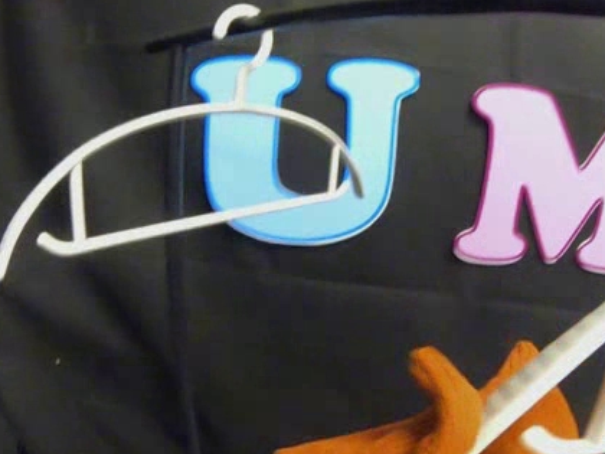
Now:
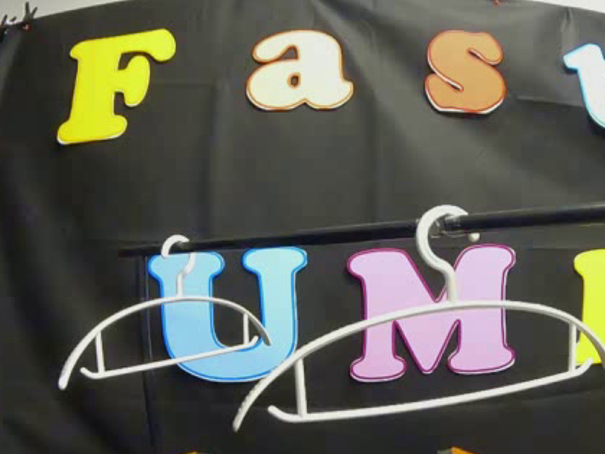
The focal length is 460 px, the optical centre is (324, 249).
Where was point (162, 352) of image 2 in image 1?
[201, 200]
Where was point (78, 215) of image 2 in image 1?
[103, 23]
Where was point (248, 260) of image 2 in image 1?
[336, 75]
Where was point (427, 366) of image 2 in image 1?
[551, 253]
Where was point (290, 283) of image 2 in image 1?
[391, 112]
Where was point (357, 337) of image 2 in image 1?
[472, 199]
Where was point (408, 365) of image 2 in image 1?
[528, 247]
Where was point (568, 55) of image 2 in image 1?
out of view
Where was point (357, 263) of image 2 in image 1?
[487, 98]
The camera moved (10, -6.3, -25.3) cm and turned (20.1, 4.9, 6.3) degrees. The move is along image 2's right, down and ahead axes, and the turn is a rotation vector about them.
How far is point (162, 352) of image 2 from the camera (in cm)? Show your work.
Same point in image 1: (201, 200)
Lens distortion: too large to triangulate
Depth ≈ 92.1 cm
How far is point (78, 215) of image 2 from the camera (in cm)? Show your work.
Same point in image 1: (103, 23)
Lens distortion: too large to triangulate
Depth ≈ 94.6 cm
